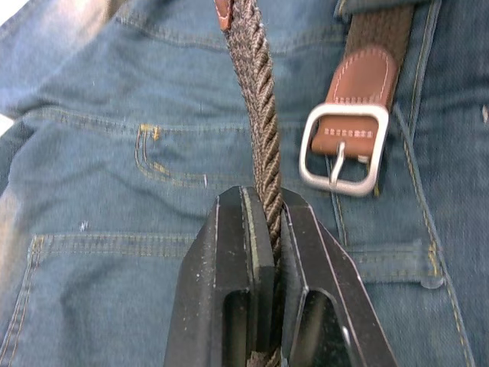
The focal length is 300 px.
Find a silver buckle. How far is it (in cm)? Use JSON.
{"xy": [331, 183], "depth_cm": 15.3}
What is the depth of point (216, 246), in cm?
6.4
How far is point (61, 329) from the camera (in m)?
0.185
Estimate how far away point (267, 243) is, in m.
0.064
